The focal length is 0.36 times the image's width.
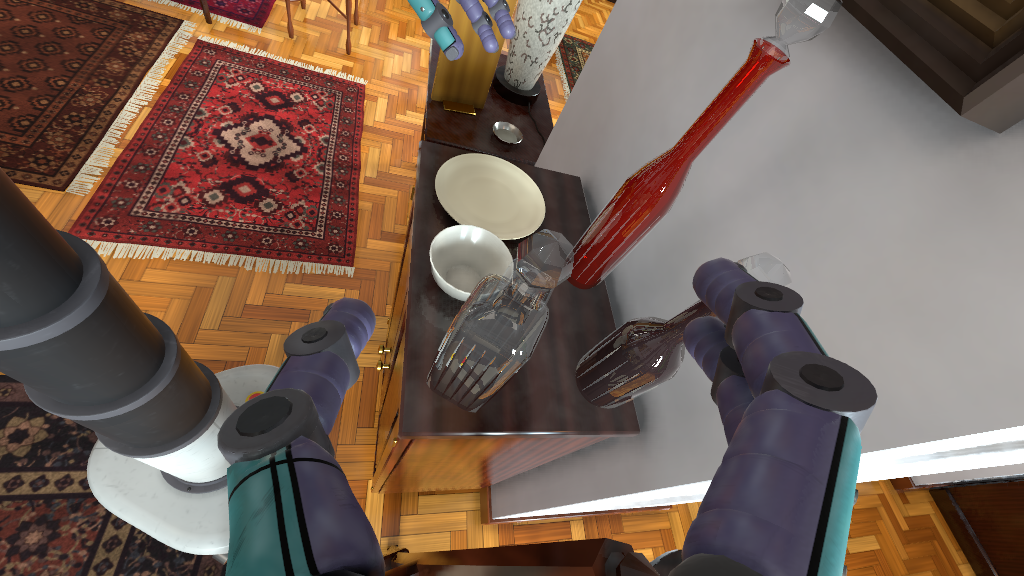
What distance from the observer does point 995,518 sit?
1741 millimetres

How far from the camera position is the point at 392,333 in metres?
1.039

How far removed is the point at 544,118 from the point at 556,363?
1.075m

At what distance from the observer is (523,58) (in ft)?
4.117

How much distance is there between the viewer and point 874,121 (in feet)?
1.138

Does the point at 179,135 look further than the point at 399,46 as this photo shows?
No

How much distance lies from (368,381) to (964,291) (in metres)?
1.353

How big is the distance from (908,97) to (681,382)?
361mm

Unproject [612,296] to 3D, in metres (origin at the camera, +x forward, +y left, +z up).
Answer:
(0.699, -0.179, -0.015)

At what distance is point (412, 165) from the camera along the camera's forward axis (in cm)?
191.4

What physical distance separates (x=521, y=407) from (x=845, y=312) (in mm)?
358

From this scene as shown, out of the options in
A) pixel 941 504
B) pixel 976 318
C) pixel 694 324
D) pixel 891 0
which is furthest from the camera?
pixel 941 504

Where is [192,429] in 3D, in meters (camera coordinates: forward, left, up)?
(0.611, 0.497, -0.220)

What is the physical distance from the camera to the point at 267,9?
7.056 feet

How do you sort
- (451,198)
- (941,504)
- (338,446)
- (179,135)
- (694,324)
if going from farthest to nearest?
(941,504) > (179,135) > (338,446) > (451,198) > (694,324)

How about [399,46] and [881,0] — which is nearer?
[881,0]

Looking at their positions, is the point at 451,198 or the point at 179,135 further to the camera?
the point at 179,135

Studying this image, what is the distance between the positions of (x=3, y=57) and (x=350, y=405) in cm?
188.3

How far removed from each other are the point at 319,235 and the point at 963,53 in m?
1.658

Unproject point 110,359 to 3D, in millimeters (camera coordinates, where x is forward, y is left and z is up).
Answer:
(399, 407, -72)

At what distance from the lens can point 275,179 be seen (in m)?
1.605

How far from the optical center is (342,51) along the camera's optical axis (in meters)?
2.188

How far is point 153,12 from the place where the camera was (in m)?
1.855
